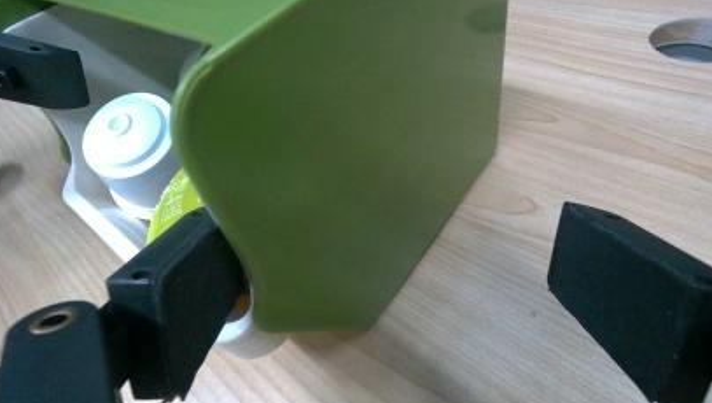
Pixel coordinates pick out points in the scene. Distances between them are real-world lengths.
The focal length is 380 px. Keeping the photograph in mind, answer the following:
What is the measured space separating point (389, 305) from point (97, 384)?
0.433 ft

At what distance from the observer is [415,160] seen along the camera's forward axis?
13.4 centimetres

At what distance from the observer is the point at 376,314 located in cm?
15.7

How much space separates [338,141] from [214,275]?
44 mm

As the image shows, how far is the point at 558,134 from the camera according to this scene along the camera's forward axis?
8.09 inches

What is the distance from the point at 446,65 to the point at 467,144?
4.9 centimetres

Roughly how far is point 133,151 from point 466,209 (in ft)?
0.48

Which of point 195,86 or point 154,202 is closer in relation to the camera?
point 195,86

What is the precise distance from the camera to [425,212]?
15.8 cm

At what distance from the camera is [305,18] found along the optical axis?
0.07m

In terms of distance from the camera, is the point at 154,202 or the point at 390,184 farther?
the point at 154,202

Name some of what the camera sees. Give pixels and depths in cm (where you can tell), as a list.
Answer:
- sleeve (364, 127): 10.4 cm
- tray (74, 186)

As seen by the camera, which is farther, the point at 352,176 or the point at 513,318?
the point at 513,318

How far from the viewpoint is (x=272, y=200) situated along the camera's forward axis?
0.09 metres

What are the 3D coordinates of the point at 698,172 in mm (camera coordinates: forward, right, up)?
(172, 157, 13)

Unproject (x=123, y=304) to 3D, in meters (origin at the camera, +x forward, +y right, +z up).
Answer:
(0.059, -0.036, -0.016)

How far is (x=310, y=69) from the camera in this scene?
81 mm

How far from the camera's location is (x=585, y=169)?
0.614 ft
